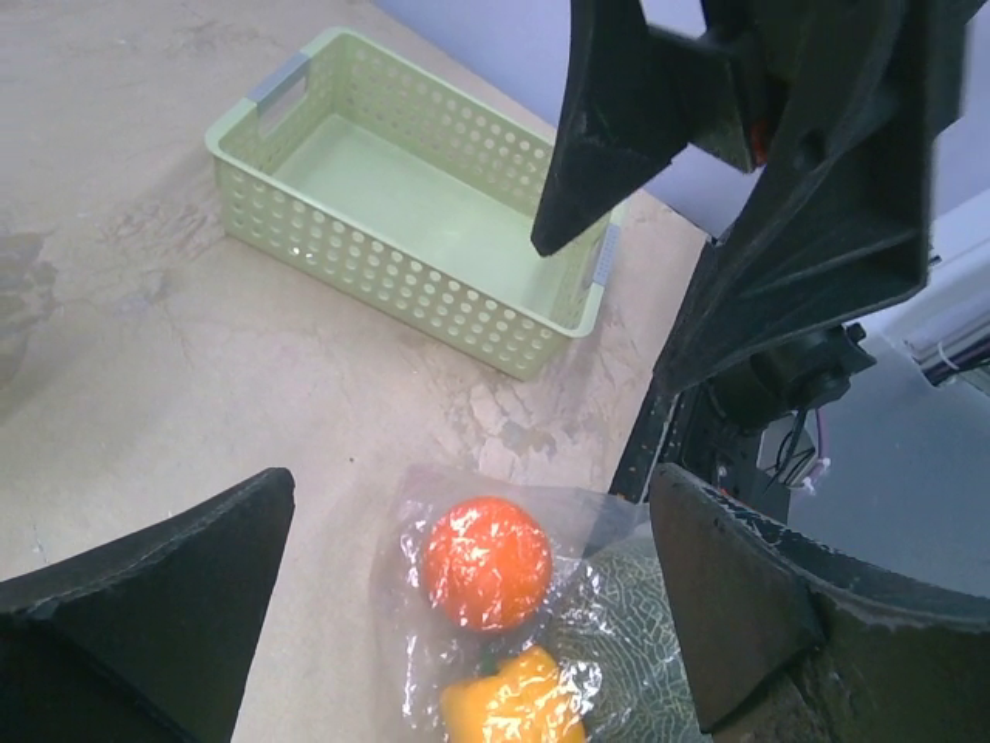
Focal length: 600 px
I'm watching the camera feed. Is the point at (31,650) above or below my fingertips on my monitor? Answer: Below
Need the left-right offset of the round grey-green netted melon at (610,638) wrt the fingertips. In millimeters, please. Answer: 65 millimeters right
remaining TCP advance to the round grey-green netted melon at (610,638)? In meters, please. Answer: Around 0.028 meters
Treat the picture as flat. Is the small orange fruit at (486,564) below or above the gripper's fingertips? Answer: Below
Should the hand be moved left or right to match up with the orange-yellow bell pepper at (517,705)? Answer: Right
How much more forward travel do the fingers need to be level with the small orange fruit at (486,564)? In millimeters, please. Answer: Around 64 millimeters
